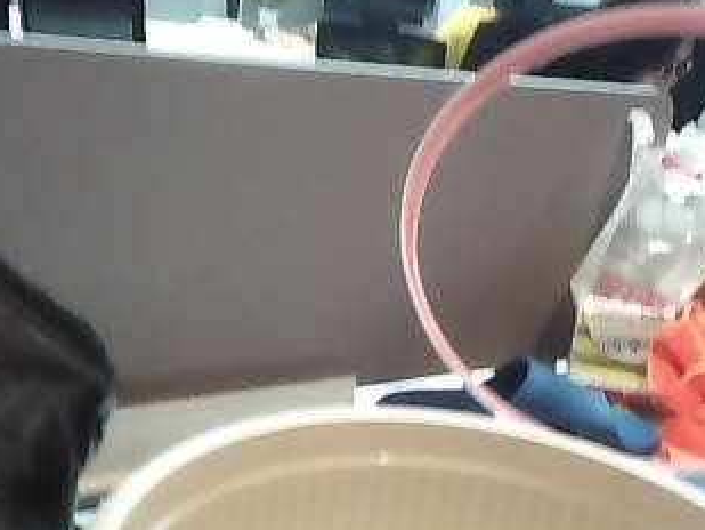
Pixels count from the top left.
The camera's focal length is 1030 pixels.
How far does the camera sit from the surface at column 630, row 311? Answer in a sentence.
The z-distance from the camera to the surface at column 630, row 311 is 1.092 m.
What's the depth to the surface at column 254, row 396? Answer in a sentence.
The image puts the surface at column 254, row 396 at a depth of 0.946 m.
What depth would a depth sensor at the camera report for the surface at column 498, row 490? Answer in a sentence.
From the viewpoint of this photo, the surface at column 498, row 490 is 0.421 m away.
